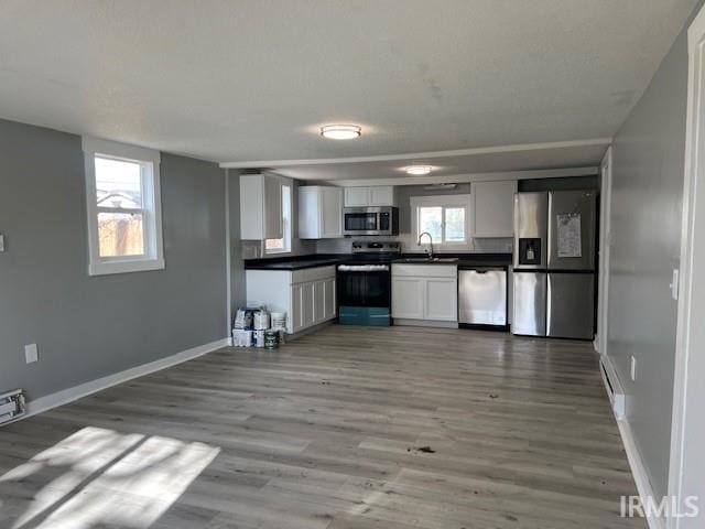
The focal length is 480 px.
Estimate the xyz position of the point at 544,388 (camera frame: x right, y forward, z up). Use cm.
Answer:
(162, 405, -105)

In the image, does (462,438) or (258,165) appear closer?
(462,438)

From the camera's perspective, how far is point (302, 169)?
5.94 metres

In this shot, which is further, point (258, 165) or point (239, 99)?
point (258, 165)

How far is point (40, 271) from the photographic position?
360 cm

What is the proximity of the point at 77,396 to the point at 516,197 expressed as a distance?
202 inches

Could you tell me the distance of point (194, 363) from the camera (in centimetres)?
495

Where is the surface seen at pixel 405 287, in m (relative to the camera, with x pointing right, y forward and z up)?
(0.77, 6.89, -0.32)

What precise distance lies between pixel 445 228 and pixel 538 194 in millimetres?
1719

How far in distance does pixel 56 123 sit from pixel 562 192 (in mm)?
5196

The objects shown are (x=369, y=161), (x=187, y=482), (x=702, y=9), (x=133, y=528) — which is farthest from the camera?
(x=369, y=161)

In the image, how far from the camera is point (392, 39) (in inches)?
80.6

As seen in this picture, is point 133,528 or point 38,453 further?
point 38,453

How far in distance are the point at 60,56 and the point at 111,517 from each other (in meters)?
2.15

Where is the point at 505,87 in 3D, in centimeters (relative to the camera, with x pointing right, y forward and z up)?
(87, 273, 101)

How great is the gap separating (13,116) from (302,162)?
2.70 metres

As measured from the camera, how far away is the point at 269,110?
320 centimetres

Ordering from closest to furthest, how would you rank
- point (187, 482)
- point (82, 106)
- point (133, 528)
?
point (133, 528) < point (187, 482) < point (82, 106)

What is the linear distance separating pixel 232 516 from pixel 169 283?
306 centimetres

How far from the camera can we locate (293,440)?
10.1ft

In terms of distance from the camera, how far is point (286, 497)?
7.89 feet

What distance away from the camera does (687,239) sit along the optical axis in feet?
5.67

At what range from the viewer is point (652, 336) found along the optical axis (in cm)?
233
